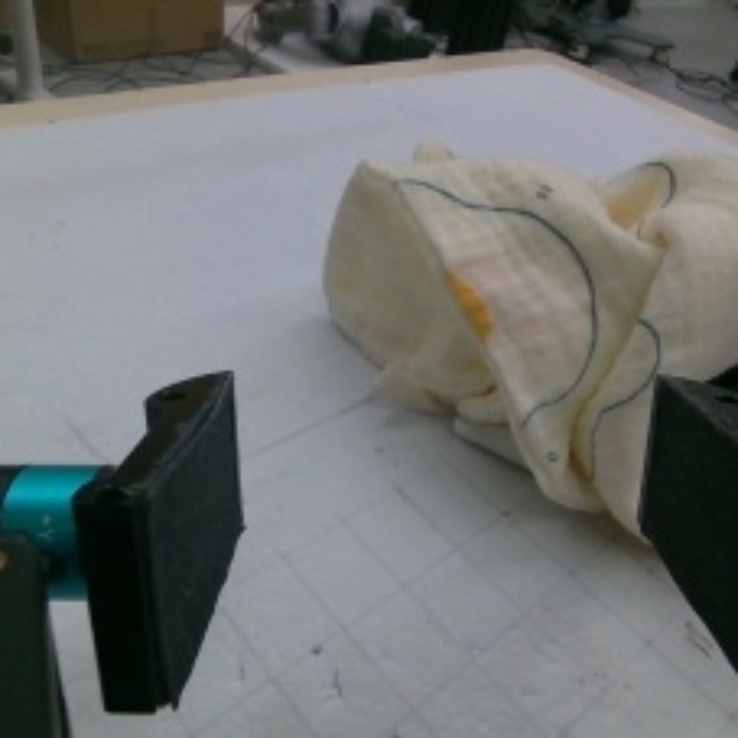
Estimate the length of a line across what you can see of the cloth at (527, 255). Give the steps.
Real span ≈ 11.0 cm
Edge pixels: (383, 163), (715, 375)
Span in the image = √((715 - 383)² + (375 - 163)²) = 394 px
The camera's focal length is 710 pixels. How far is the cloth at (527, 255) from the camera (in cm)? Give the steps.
Distance = focal length × real span / span in the image = 710 × 11.0 / 394 = 19.8 cm
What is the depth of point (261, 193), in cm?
31.7
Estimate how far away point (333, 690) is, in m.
0.15
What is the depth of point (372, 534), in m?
0.19
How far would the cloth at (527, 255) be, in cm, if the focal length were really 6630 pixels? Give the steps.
Distance = focal length × real span / span in the image = 6630 × 11.0 / 394 = 185.1 cm
